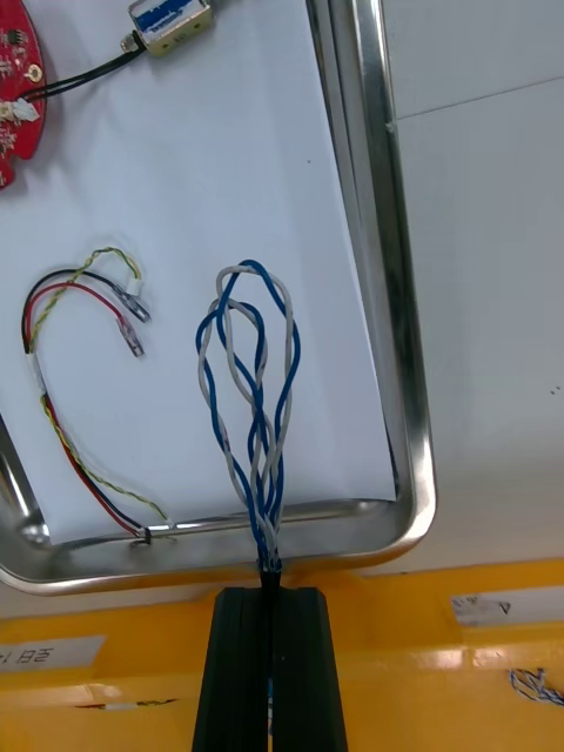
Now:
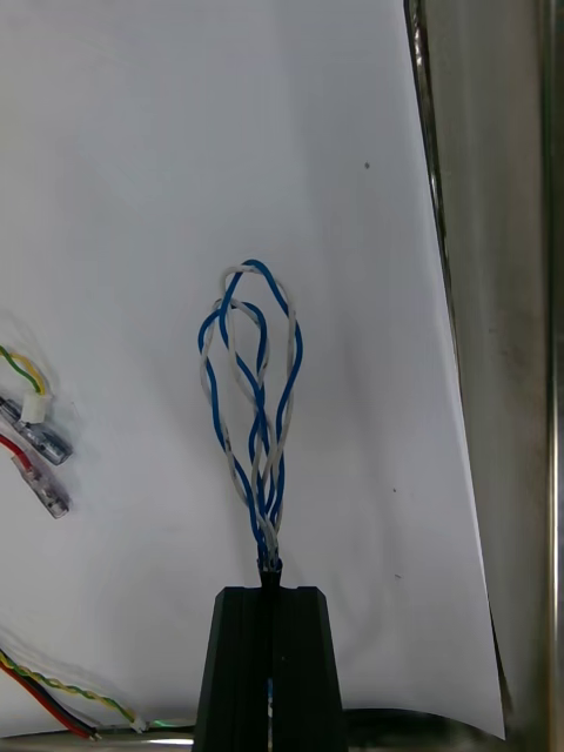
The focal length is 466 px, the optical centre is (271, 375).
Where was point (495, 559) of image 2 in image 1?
[385, 377]
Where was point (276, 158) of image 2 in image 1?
[268, 155]
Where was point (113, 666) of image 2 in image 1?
[157, 476]
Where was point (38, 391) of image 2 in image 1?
[136, 278]
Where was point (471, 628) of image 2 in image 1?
[377, 431]
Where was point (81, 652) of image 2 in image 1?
[137, 465]
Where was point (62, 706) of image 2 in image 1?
[120, 512]
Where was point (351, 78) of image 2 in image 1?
[302, 120]
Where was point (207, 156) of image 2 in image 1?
[235, 154]
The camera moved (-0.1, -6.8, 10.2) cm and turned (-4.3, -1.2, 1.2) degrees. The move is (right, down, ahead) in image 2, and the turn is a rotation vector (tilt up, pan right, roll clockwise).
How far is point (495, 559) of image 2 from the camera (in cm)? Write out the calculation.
In image 1: (385, 377)
Lens distortion: small
With the camera's turn undone = (385, 377) rotated by (4.3, 1.2, -1.2) degrees = (395, 339)
Disparity in y = 339 - 559 = -220 px
Pixels from centre = 339 - 375 = -36 px
Depth = (focal length * move down - pixels from centre * move ahead) / disparity = (466 * (-6.8) - (-36) * 10.2) / (-220) = (-3168.8 - (-367.2)) / (-220) = -2801.6 / (-220) = 12.7 cm
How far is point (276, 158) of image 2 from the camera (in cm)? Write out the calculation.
In image 1: (268, 155)
Lens distortion: small
With the camera's turn undone = (268, 155) rotated by (4.3, 1.2, -1.2) degrees = (273, 111)
Disparity in y = 111 - 158 = -47 px
Pixels from centre = 111 - 375 = -264 px
Depth = (focal length * move down - pixels from centre * move ahead) / disparity = (466 * (-6.8) - (-264) * 10.2) / (-47) = (-3168.8 - (-2692.8)) / (-47) = -476 / (-47) = 10.1 cm
